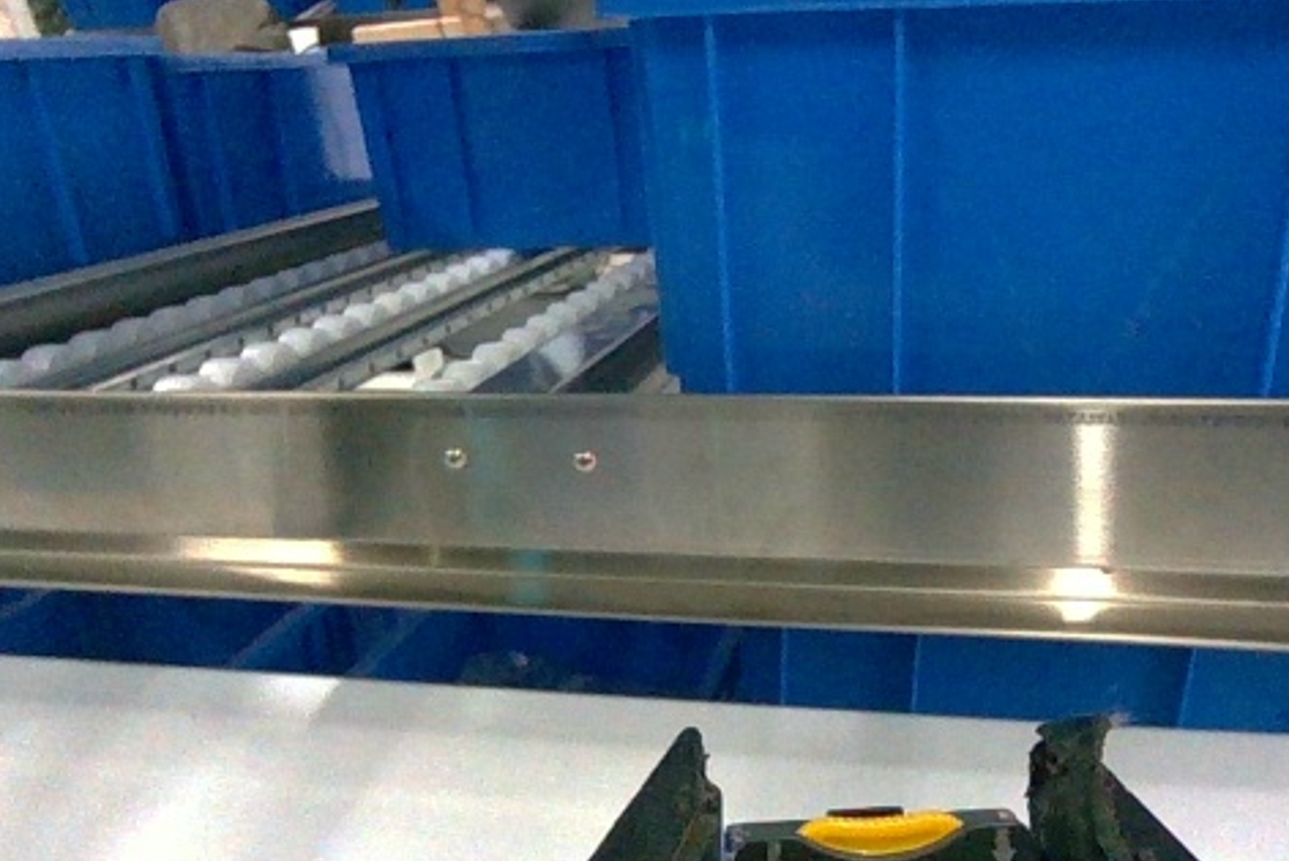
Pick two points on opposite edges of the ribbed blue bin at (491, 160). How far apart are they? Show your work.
True size ≈ 16.0 cm
Edges: (484, 38), (496, 243)
Size in pixels = √((496 - 484)² + (243 - 38)²) = 205 px
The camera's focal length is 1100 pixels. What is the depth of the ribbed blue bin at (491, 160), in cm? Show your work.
Depth = focal length × true size / size in pixels = 1100 × 16.0 / 205 = 85.9 cm
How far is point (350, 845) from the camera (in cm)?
47.2
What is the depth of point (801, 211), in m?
0.398
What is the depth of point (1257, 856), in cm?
43.3
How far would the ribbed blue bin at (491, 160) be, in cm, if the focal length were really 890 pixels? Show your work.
Depth = focal length × true size / size in pixels = 890 × 16.0 / 205 = 69.5 cm
